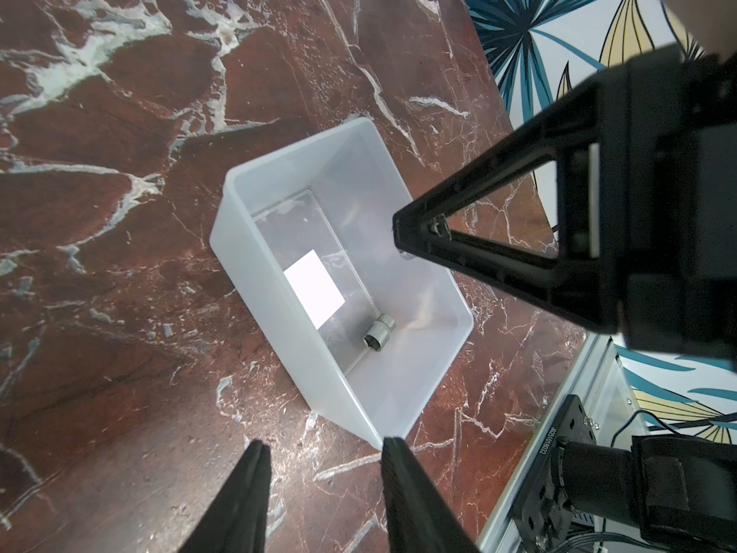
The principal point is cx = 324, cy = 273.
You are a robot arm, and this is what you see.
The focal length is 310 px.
**Question:** If the gripper's fingertips are the origin and the axes are the camera's (x right, y down, z forward), what are the smaller socket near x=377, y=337's coordinates in cm?
**Answer:** (3.9, -0.8, 13.2)

